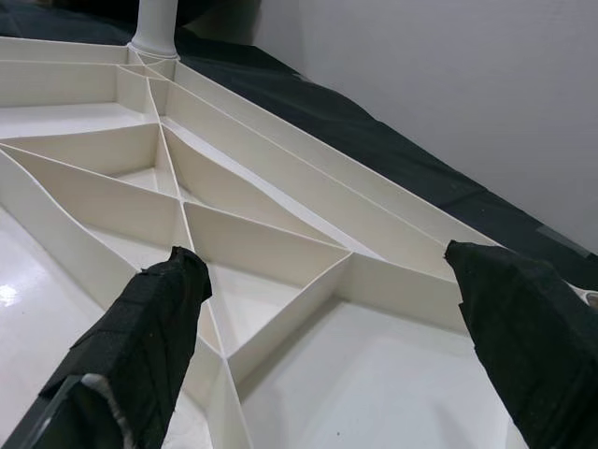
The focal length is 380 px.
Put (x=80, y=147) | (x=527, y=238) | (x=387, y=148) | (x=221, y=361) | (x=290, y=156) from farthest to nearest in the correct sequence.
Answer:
(x=387, y=148)
(x=527, y=238)
(x=290, y=156)
(x=80, y=147)
(x=221, y=361)

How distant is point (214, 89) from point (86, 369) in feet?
1.248

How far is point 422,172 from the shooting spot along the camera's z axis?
587 millimetres

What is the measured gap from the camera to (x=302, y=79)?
0.772 m

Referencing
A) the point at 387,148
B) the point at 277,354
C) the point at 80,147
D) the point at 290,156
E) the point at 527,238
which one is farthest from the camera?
the point at 387,148

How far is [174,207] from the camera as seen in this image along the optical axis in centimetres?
21.1

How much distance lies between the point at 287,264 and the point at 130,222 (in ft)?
0.305

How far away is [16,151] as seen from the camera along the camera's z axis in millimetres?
195

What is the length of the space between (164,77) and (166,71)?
13 mm

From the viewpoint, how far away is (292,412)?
17.2 centimetres

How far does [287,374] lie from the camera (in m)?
0.184

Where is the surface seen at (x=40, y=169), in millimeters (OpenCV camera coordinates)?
(-139, -28, 203)

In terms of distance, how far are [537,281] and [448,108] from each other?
2.030ft

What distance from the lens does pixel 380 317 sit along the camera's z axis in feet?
0.766

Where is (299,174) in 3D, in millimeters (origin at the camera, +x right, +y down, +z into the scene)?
(-3, -40, 322)

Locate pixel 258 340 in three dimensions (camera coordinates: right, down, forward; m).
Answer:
(-0.019, 0.051, 0.167)

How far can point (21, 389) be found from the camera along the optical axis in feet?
0.470

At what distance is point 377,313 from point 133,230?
6.01 inches

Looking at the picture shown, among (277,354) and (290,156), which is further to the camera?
(290,156)

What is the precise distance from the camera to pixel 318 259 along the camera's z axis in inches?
8.72

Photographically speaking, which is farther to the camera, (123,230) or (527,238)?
(527,238)

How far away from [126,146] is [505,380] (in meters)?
0.270

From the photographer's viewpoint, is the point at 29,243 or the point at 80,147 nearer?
the point at 29,243
